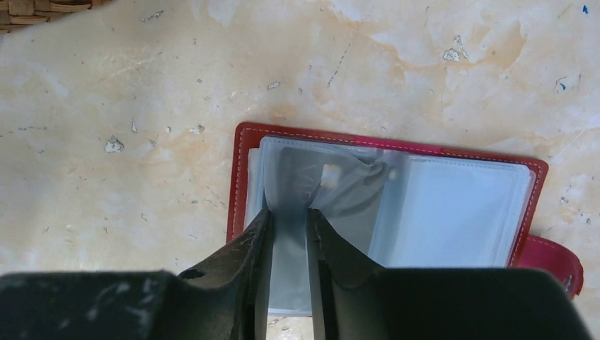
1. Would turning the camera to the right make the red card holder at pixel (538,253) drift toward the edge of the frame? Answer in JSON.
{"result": "no"}
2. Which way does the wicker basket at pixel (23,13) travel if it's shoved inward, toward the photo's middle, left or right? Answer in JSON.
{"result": "right"}
